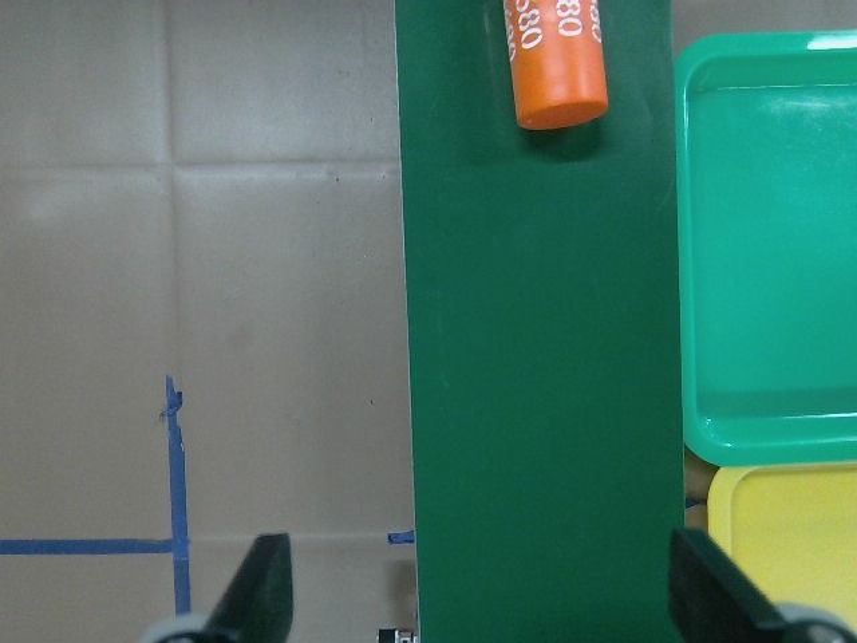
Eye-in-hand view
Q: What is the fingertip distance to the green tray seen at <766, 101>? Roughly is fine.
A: Distance is 37 centimetres.
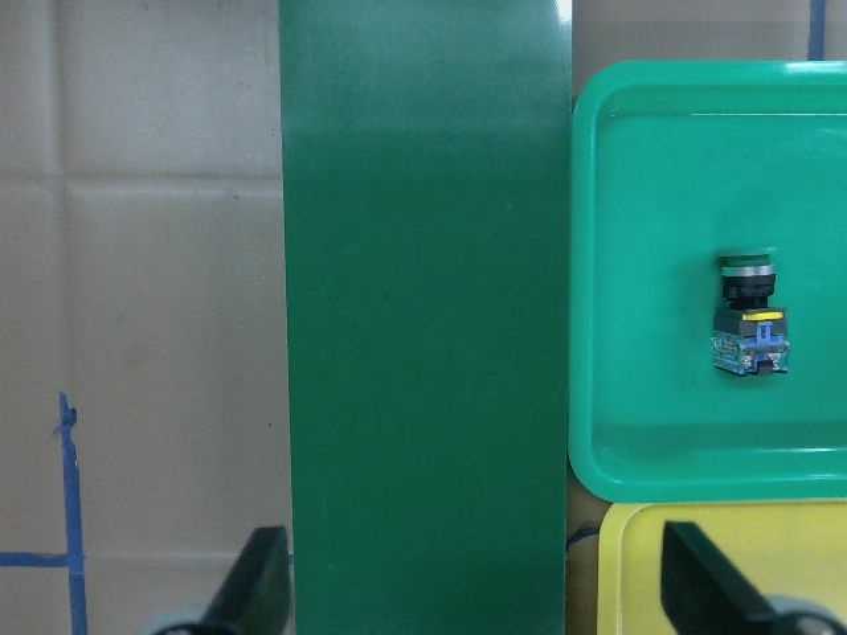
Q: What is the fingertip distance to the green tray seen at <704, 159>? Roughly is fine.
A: Distance is 32 centimetres.
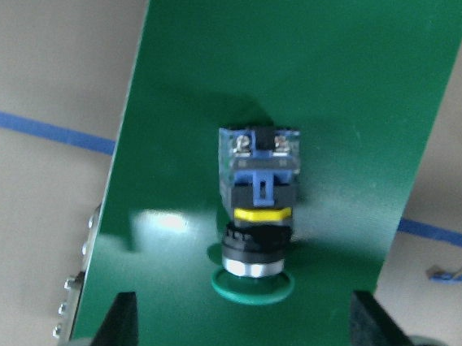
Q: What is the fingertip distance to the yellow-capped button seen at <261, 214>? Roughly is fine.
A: Distance is 4 centimetres.
